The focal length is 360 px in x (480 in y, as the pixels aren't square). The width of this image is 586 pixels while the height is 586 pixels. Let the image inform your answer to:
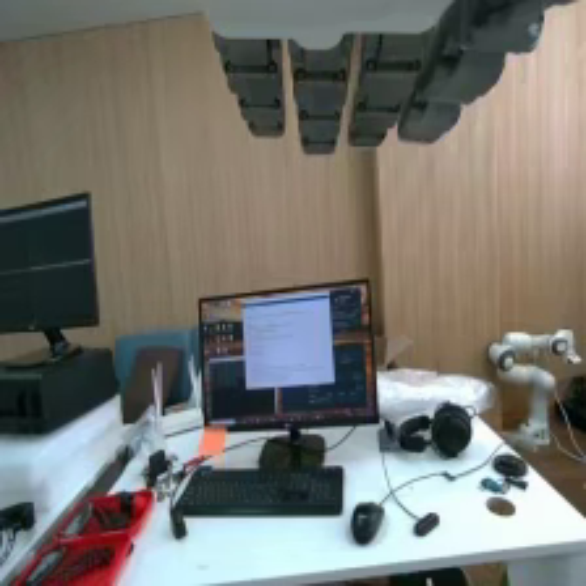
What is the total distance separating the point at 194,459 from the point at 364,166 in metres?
2.073

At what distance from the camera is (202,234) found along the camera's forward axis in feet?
9.000

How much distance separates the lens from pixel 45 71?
272.1cm

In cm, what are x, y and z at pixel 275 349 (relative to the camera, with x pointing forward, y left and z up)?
(108.5, 6.3, -13.1)

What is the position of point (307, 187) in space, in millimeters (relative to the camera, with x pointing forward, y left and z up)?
(2699, -80, 593)

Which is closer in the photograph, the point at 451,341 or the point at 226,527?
the point at 226,527

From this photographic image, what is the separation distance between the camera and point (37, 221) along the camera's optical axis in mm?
1165

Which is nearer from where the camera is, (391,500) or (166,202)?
(391,500)

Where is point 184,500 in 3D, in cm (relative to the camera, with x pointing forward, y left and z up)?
(93.3, 29.4, -41.3)

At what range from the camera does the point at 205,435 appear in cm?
108.8

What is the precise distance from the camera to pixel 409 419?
1115 millimetres

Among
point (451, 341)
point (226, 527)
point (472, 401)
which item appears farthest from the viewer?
point (451, 341)

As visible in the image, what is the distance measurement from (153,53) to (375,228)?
1.954 metres

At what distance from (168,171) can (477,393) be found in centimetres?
240.7

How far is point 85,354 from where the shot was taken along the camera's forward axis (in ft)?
3.991

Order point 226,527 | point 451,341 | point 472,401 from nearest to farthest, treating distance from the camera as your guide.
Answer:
point 226,527 → point 472,401 → point 451,341

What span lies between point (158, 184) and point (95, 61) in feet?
2.789

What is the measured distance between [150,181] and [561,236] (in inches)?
120.51

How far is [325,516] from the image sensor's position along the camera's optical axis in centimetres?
84.8

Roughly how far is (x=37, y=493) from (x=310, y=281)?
2008 millimetres

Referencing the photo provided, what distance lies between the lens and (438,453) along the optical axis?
3.351 ft

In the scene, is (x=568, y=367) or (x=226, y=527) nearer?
(x=226, y=527)

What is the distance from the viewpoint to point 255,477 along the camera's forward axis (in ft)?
3.273
